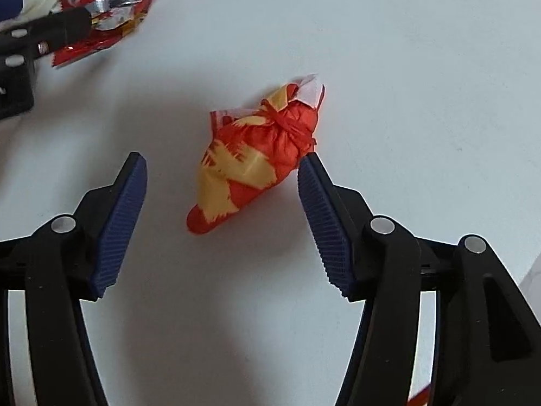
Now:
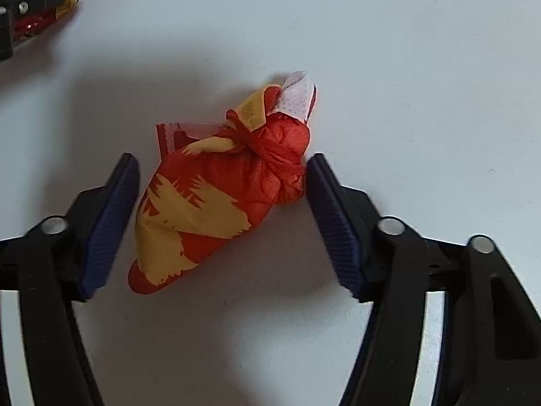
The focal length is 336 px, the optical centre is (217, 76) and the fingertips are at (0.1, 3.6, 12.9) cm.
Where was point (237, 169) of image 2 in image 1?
[268, 137]
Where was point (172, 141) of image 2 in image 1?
[220, 123]
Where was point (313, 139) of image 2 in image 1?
[320, 121]
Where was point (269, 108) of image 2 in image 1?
[290, 97]
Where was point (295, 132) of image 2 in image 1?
[308, 114]
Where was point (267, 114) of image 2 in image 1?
[288, 101]
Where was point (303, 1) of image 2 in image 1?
[320, 22]
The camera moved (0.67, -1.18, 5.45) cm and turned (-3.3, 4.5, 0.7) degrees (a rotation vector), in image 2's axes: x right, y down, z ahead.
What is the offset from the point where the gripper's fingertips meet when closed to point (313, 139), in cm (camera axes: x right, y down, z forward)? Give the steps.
Same point in image 1: (320, 121)
Lens distortion: small
With the camera's turn undone = (320, 121) rotated by (3.3, -4.5, -0.7) degrees = (292, 100)
Shift in y = 100 - 139 = -39 px
Pixels from centre = 100 - 76 = 24 px
Depth = (focal length * move down - pixels from centre * move ahead) / shift = (336 * (-1.18) - 24 * 5.45) / (-39) = (-396.48 - 130.8) / (-39) = -527.28 / (-39) = 13.5 cm
Right of the camera ≈ 4.0 cm
Down from the camera ≈ 2.6 cm
From the fingertips = (right, down, depth) - fingertips = (4.0, 2.6, 13.5) - (0.1, 3.6, 12.9) = (3.9, -1.0, 0.6) cm
Between the fingers? maybe
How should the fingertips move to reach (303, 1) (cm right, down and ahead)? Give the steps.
Same point in image 1: (320, 22)
Lens distortion: too large to triangulate
Depth ≈ 16.5 cm
Right of the camera ≈ 4.4 cm
Down from the camera ≈ -3.9 cm
From the fingertips = (right, down, depth) - fingertips = (4.4, -3.9, 16.5) - (0.1, 3.6, 12.9) = (4.3, -7.5, 3.6) cm
Between the fingers? no
